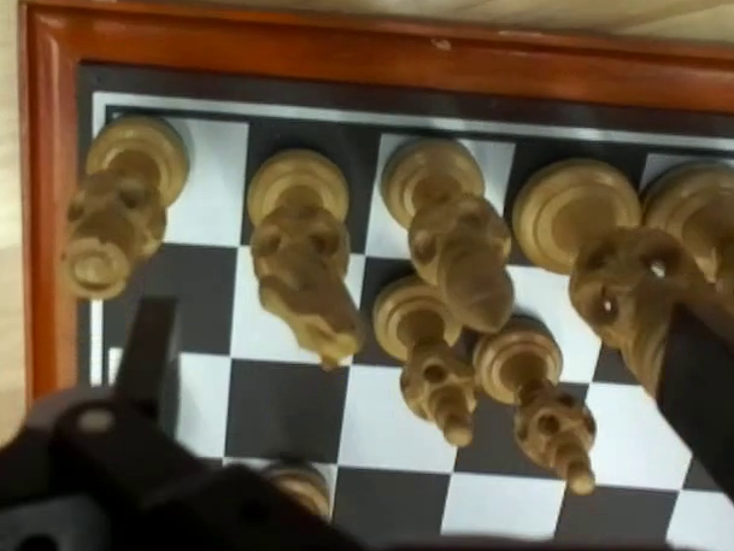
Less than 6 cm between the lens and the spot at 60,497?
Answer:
No
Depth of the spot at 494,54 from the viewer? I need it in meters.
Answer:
0.262 m
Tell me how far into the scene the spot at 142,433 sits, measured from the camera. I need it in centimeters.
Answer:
11.0 cm
